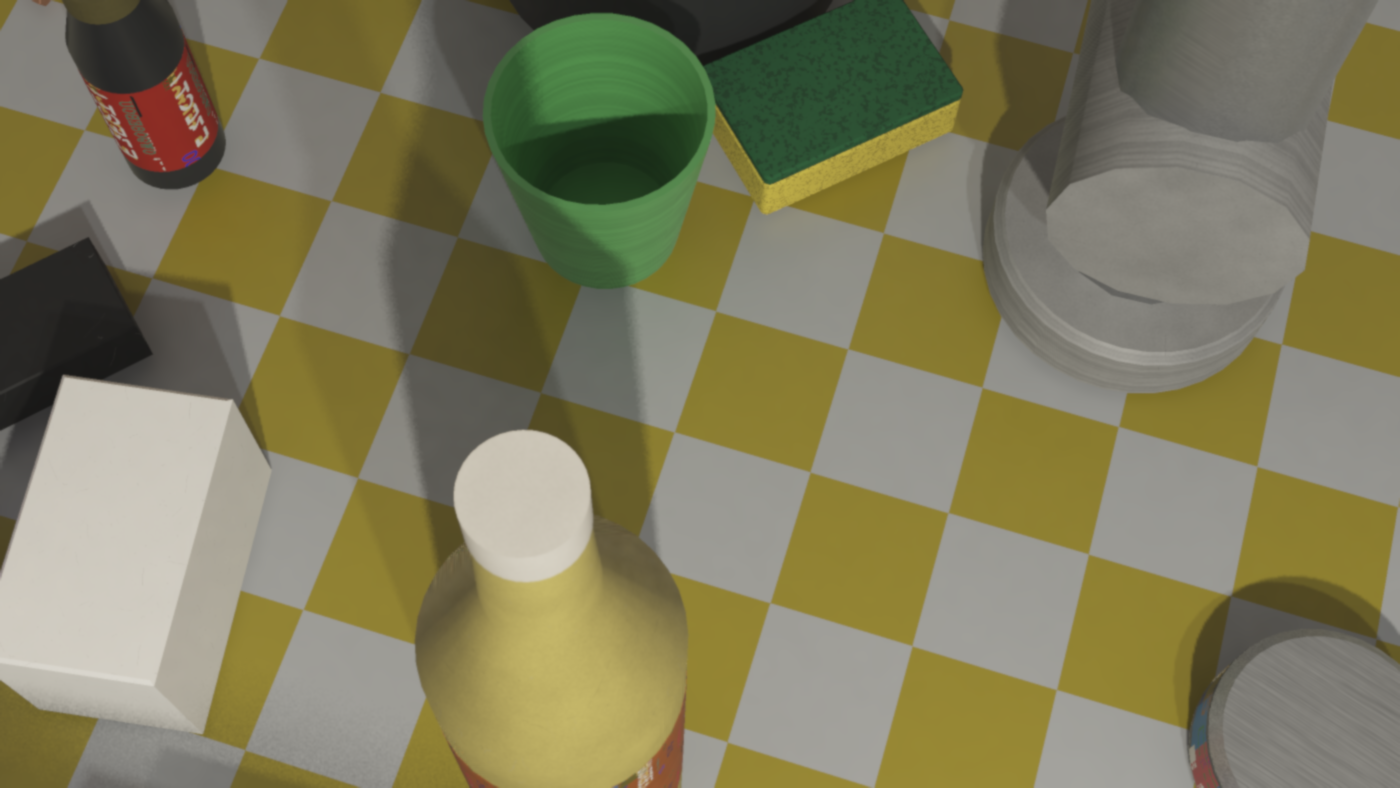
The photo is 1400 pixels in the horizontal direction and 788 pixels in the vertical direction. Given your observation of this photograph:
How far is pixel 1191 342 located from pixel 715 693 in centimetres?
23.1

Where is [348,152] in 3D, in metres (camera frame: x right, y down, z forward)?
(-0.151, -0.104, 0.781)

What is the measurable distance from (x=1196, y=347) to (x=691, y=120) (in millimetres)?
217

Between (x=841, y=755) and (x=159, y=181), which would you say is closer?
(x=841, y=755)

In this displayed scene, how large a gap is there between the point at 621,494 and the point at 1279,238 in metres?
0.266

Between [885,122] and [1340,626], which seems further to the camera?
[885,122]

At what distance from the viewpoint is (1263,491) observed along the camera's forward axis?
72.6 centimetres

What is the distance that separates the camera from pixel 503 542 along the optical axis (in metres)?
0.395

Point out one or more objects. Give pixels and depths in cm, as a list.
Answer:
- block (130, 554): 63.0 cm
- bottle (551, 632): 44.6 cm

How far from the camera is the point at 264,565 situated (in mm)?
706

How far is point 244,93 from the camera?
2.597 ft

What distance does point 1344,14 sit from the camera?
547 mm

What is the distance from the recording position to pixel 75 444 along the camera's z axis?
645mm

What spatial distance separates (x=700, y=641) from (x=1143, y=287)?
0.703ft

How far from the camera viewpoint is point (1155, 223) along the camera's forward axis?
63.7 cm

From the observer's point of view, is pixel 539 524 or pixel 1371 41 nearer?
pixel 539 524

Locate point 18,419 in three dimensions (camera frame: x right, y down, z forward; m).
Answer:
(-0.272, 0.010, 0.726)

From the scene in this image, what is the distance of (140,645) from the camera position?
2.023 feet
